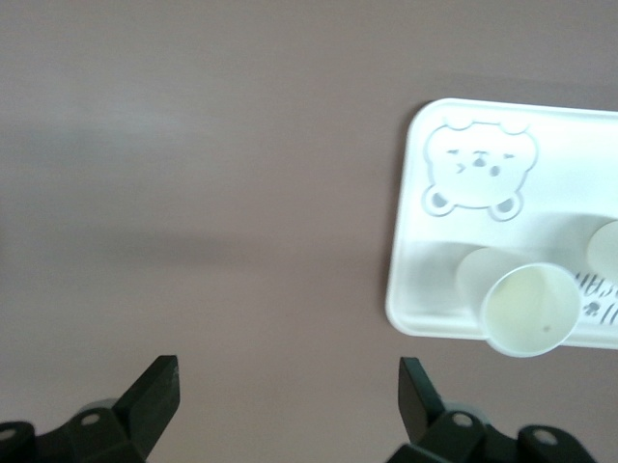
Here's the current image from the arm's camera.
1. sideways offset the white cup at <539, 299> vs gripper
21.0 cm right
2. Tell me how much farther the gripper must advance to line up with the white cup at <539, 299>.
16.2 cm
